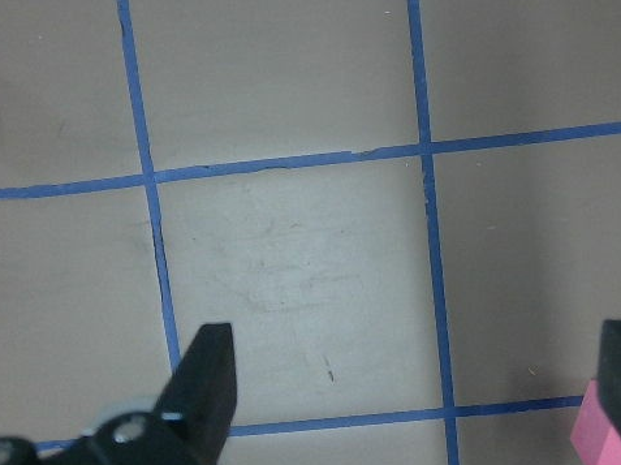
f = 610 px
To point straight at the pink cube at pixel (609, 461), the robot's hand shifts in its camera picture down.
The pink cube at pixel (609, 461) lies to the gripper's right.
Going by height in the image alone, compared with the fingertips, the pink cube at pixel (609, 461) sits lower.
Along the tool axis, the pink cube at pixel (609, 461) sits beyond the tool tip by 28cm.
